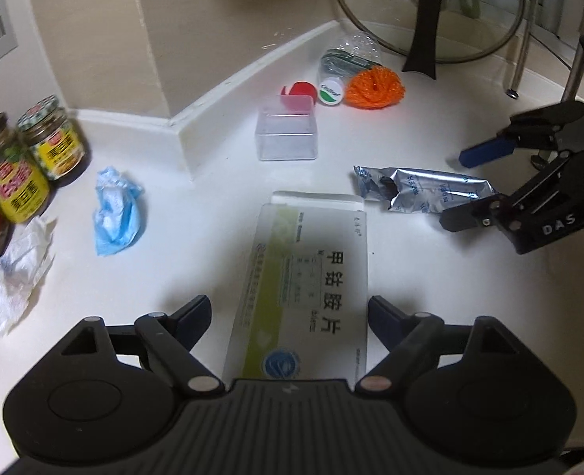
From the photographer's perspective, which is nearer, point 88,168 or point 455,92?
point 88,168

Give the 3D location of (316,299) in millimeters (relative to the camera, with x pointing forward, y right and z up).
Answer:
(151, 13, -32)

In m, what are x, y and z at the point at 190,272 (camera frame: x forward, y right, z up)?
(0.193, -0.069, -0.024)

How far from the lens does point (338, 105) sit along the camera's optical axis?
323 mm

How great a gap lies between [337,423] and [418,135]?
30.4 cm

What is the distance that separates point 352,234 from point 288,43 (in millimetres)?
302

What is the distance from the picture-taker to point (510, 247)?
7.58 inches

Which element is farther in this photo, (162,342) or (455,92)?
(455,92)

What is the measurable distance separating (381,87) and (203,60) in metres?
0.196

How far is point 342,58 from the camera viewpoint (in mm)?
363

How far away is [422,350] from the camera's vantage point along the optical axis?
7.5cm

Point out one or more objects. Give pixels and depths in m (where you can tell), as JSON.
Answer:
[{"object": "glass pot lid", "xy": [432, 14]}, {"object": "orange mesh ball", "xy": [374, 89]}, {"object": "clear plastic box", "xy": [286, 130]}, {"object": "red cap", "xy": [304, 91], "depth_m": 0.294}, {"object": "raised white ledge", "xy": [188, 124], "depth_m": 0.216}, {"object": "crumpled blue mask", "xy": [116, 211], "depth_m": 0.192}]

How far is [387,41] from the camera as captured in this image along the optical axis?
438 millimetres

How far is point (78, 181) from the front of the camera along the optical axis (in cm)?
26.7

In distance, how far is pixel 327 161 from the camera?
257 millimetres

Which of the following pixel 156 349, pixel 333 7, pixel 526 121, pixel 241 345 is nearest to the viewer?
pixel 156 349

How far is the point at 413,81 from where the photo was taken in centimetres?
37.5

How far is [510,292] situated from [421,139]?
182 mm
